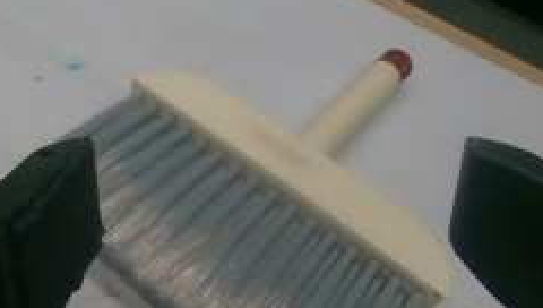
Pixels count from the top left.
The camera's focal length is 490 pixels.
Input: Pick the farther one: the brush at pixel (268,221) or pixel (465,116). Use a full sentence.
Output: From the camera's viewpoint, the farther of the brush at pixel (268,221) and pixel (465,116) is pixel (465,116).
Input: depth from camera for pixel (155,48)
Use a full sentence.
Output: The distance from the camera to pixel (155,48) is 283 mm.
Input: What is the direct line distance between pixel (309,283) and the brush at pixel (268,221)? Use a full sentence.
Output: The distance from pixel (309,283) to the brush at pixel (268,221) is 30 mm.
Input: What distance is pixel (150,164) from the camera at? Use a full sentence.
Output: Looking through the camera, pixel (150,164) is about 203 mm away.
